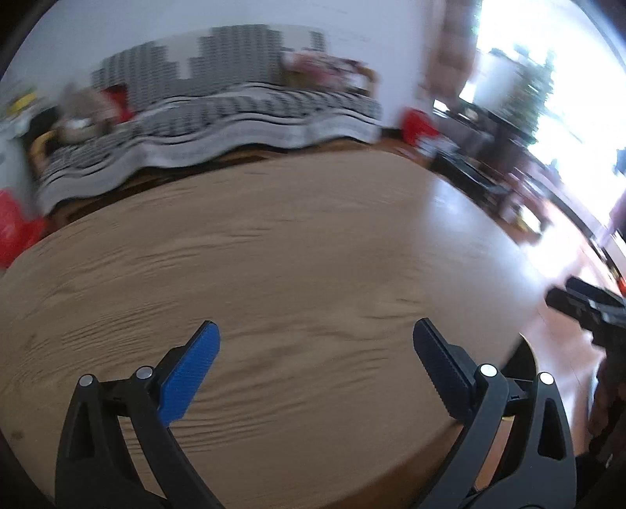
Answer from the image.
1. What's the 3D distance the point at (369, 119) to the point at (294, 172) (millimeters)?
~777 millimeters
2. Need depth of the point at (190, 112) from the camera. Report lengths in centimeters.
73.8 centimeters or so.
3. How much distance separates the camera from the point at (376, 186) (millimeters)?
About 444 millimeters from the camera.
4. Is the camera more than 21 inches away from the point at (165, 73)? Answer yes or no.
Yes.
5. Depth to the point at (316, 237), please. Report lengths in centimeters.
I'd say 33.1 centimeters.
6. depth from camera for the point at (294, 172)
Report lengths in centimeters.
The depth is 45.7 centimeters.
